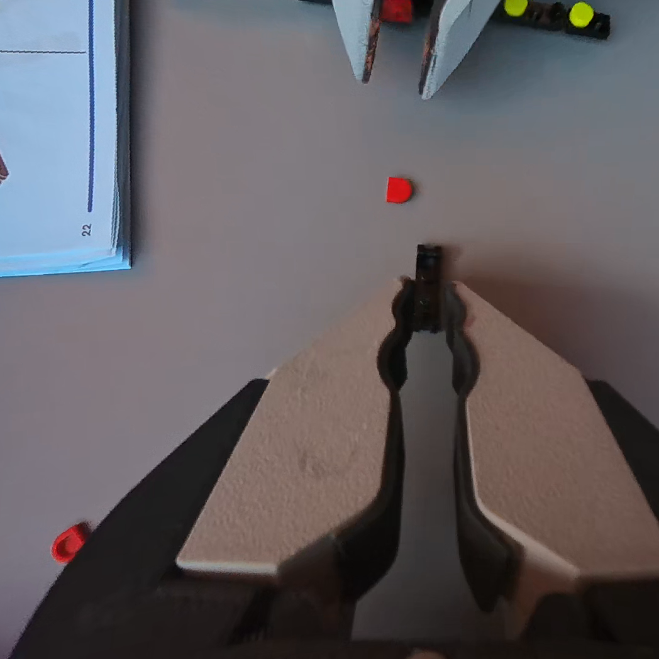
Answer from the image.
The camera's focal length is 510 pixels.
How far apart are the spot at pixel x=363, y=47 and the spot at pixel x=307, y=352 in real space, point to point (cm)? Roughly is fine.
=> approx. 10 cm
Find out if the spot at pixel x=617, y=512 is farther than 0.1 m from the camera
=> no
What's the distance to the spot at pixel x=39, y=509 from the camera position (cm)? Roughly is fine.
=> approx. 16 cm
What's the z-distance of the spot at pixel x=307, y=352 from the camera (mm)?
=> approx. 105 mm
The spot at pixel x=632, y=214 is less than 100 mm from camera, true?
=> no
